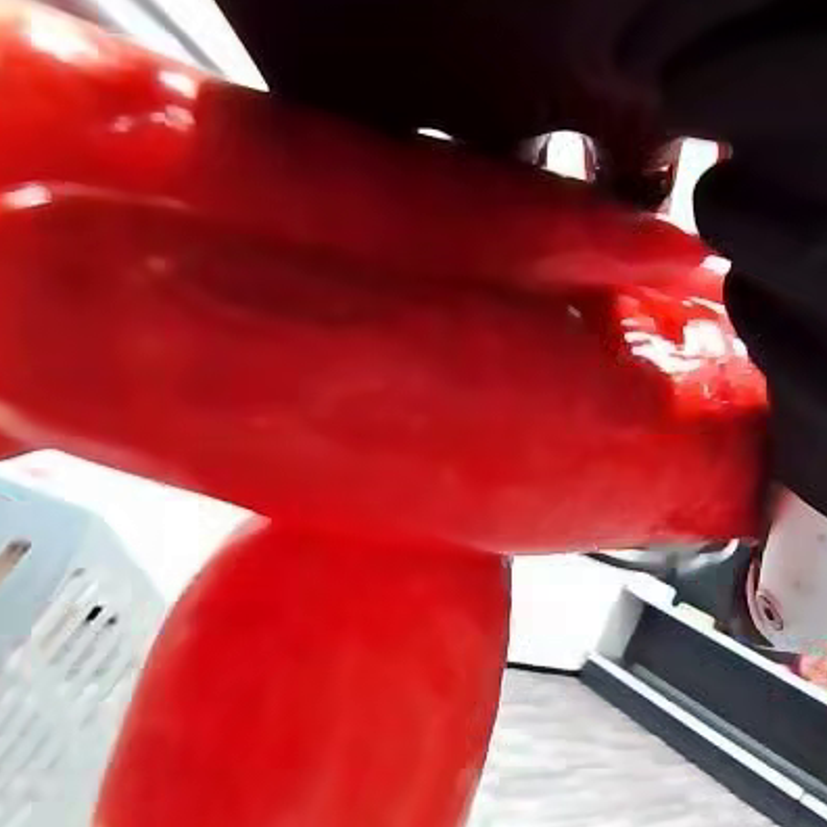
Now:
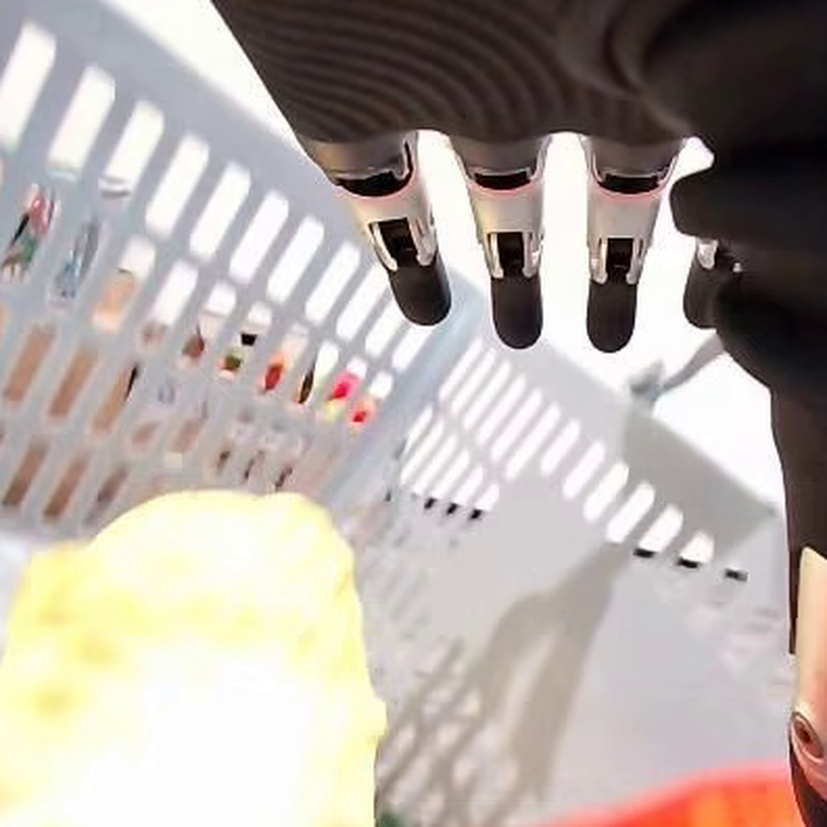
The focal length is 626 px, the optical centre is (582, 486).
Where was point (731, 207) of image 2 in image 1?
on the gripper
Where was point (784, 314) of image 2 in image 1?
on the gripper
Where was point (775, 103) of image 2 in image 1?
on the gripper
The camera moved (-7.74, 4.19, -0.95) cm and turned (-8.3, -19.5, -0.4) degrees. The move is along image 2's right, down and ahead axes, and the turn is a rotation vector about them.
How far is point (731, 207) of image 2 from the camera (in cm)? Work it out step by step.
Same point in image 1: it moves with the camera, so can't triangulate
Depth by eye ≈ 6.2 cm
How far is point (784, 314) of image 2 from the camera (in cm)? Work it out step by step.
Same point in image 1: it moves with the camera, so can't triangulate
Depth by eye ≈ 6.6 cm
